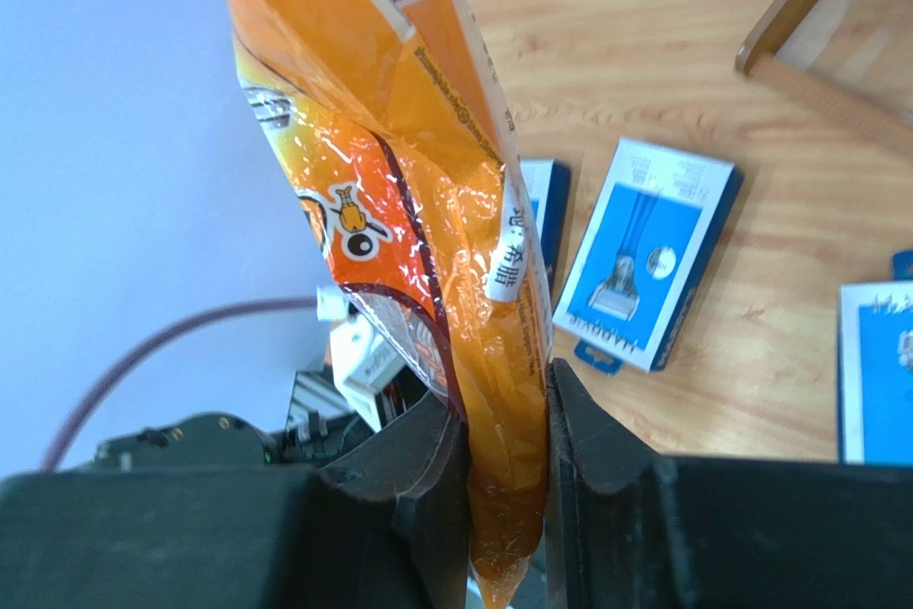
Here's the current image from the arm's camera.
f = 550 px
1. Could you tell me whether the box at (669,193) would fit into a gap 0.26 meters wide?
Yes.
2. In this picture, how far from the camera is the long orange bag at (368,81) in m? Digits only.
0.083
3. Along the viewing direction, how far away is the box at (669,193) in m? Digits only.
0.481
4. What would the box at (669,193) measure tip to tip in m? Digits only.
0.209
